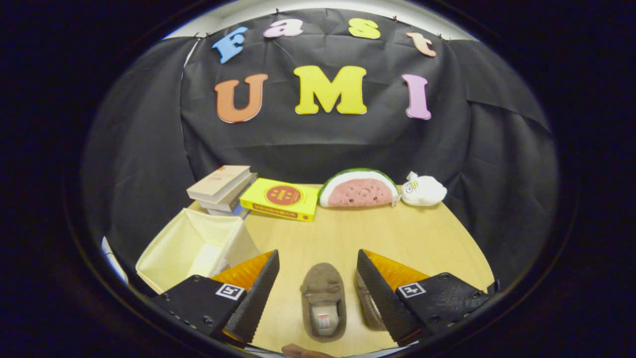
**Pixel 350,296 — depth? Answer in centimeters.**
That's 26.2 centimeters.

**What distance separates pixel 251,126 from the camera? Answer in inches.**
Roughly 29.7 inches from the viewpoint.

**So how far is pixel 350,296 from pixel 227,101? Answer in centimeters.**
Estimated: 109.3 centimeters.

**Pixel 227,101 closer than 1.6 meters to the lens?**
yes

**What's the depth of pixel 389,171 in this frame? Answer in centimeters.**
I'd estimate 86.9 centimeters.

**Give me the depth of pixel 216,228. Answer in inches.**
I'd estimate 11.8 inches.

